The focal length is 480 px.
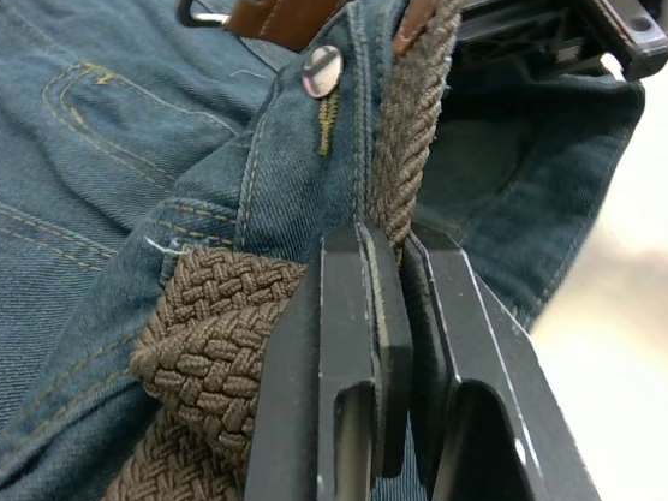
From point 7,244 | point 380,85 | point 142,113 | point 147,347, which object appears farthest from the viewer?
point 142,113

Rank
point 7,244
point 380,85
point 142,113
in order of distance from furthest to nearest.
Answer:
point 142,113
point 7,244
point 380,85

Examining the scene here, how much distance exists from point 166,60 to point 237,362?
0.190m

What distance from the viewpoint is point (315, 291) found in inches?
2.75

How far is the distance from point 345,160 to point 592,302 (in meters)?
0.153

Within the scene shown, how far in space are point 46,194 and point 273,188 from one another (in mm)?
99

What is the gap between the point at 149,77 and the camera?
21.2cm

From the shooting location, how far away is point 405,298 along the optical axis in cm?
7.5

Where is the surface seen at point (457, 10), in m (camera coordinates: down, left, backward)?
(-0.044, -0.023, -0.086)

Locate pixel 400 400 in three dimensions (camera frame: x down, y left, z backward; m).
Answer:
(0.020, -0.009, -0.064)

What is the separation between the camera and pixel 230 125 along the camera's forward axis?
0.206 m

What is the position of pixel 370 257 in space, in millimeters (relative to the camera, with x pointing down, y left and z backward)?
(1, -6, -75)

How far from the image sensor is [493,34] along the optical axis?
0.148m

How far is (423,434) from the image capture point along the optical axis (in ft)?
0.217

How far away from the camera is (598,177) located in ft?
0.685

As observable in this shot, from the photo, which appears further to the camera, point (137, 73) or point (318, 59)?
point (137, 73)

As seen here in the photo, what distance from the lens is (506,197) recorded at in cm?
20.7

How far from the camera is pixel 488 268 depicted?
7.38 inches

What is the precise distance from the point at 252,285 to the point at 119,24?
0.201 metres

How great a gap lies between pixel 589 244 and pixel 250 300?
0.194 meters

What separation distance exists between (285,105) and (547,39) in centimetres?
9.2

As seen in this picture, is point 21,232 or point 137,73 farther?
point 137,73

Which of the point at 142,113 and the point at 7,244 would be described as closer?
the point at 7,244
